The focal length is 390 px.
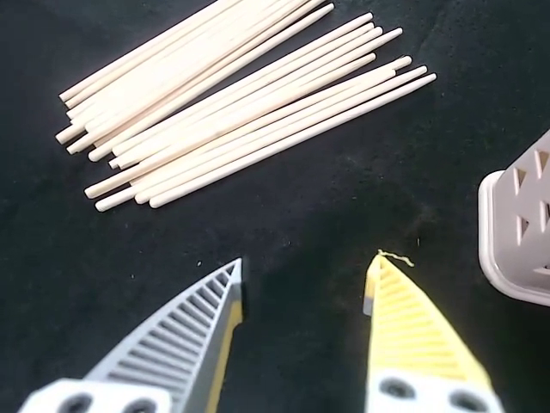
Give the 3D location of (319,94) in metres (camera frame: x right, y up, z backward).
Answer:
(0.032, 0.064, -0.233)

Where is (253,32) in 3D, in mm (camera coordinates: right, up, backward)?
(-7, 108, -249)

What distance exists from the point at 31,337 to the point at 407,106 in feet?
0.76

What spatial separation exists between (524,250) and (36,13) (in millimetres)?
305

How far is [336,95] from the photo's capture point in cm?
23.3

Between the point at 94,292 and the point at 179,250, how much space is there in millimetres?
43

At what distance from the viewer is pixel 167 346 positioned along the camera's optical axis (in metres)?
0.09

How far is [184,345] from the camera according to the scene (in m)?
0.09

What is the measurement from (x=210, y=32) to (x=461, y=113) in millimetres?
163

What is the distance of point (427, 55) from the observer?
0.829 feet

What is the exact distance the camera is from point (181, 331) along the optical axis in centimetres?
9.6

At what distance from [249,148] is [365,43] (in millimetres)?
109

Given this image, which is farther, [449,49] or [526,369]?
[449,49]

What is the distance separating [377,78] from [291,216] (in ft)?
0.34

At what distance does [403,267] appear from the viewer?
0.650ft

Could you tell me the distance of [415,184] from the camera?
0.708 ft

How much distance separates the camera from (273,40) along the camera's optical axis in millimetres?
247

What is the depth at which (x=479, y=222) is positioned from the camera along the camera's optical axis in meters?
0.21

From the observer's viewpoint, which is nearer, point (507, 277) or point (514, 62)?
point (507, 277)

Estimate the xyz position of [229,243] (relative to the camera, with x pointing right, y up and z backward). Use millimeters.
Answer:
(-18, -21, -197)
